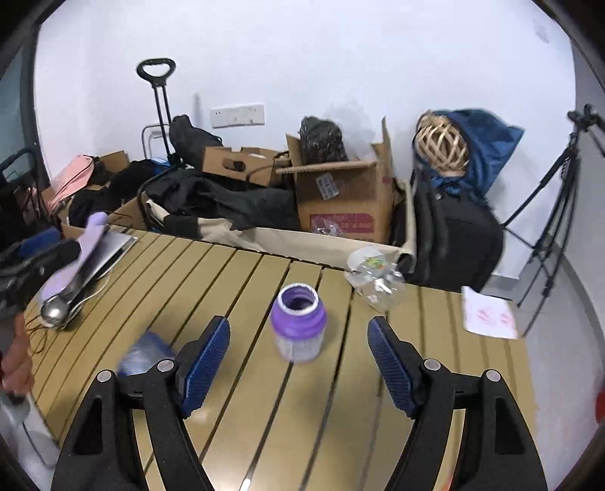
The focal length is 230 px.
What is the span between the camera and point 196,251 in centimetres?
45.8

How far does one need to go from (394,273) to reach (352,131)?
21.45 inches

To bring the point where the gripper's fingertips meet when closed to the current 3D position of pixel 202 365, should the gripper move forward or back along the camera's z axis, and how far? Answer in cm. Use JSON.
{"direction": "back", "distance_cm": 4.7}

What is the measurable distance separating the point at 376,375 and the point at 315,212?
1.286ft

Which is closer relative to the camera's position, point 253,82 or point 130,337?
point 130,337

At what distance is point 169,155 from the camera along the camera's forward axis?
0.710 meters

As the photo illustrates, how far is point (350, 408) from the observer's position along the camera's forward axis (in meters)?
0.229

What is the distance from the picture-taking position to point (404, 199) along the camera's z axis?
0.608 meters

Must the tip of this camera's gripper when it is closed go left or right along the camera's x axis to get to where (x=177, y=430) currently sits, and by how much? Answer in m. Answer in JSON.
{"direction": "left", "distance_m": 0.036}

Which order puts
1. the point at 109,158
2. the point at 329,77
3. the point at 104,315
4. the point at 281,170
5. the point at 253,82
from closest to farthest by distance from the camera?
1. the point at 104,315
2. the point at 281,170
3. the point at 329,77
4. the point at 253,82
5. the point at 109,158

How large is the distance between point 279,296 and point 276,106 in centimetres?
79.4

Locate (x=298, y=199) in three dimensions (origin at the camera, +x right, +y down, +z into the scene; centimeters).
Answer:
(0.0, -14.2, 56.6)

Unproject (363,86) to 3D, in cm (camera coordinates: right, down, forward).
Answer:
(22.3, -58.2, 61.6)

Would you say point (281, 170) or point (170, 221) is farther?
point (170, 221)

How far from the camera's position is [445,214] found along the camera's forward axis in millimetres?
472

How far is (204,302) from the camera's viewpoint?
0.356 meters

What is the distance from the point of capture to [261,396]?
0.245 meters

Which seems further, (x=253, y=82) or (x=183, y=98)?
(x=183, y=98)

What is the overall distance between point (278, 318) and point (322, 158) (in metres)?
0.505

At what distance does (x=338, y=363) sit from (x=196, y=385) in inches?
9.59

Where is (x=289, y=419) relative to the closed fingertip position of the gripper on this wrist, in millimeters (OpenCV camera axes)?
(-11, 153, 92)

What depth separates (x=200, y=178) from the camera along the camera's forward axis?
23.76 inches

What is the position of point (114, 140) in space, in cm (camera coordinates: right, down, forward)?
(-116.3, -73.6, 98.6)

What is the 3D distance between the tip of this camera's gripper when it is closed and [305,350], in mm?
149

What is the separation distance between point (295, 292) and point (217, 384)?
0.161 m

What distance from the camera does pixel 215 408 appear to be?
22.8 centimetres

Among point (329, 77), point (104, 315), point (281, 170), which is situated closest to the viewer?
point (104, 315)
